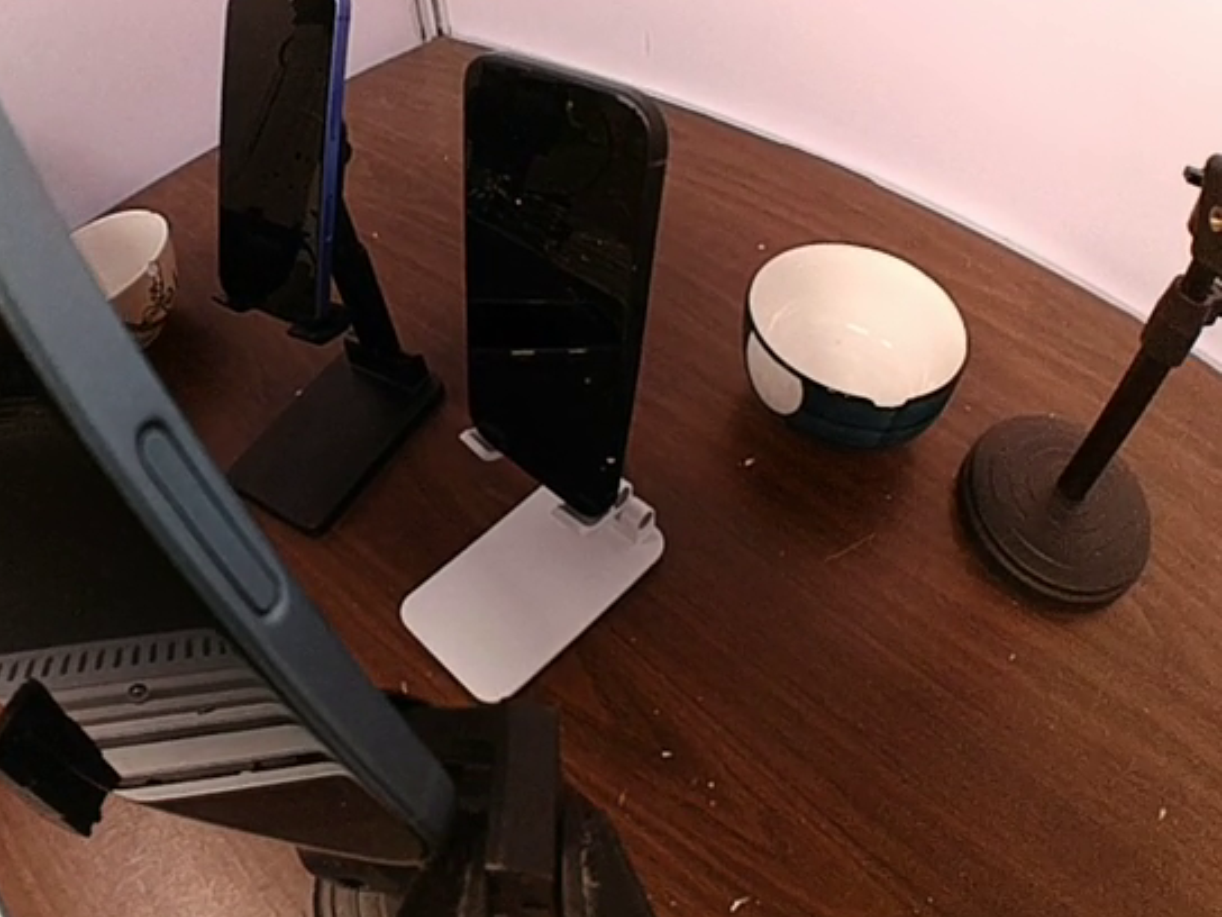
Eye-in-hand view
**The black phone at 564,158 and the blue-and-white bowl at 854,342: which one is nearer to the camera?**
The black phone.

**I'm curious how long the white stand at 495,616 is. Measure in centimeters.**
Around 11.0 cm.

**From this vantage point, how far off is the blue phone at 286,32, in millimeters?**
Around 265 mm.

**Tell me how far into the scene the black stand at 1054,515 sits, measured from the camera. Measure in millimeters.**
Around 297 mm.

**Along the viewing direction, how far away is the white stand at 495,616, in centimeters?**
Around 32.0 cm.

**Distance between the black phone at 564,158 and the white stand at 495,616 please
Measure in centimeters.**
Around 19.8 cm.

